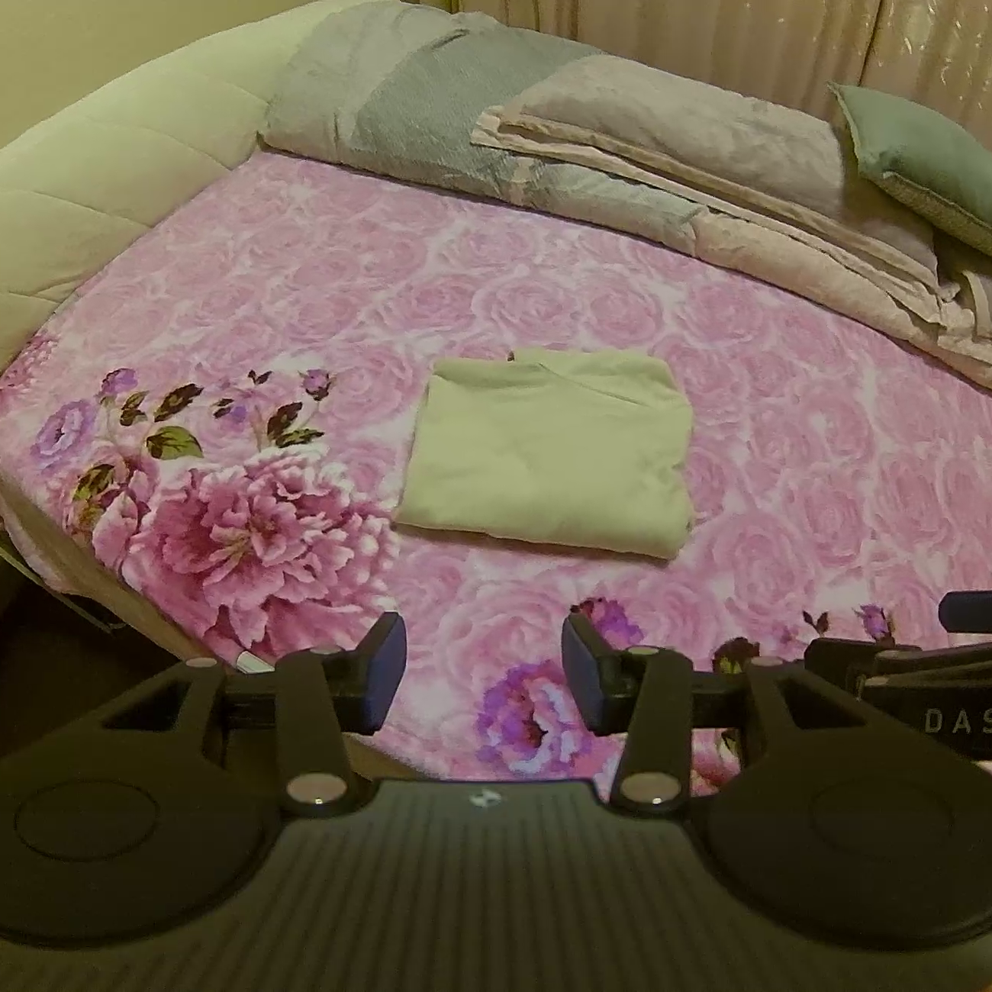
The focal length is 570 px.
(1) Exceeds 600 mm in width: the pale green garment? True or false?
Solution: False
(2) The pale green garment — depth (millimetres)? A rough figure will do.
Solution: 488 mm
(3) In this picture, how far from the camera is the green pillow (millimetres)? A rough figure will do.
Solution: 502 mm
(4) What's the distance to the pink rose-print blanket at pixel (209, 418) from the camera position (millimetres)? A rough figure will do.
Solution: 570 mm
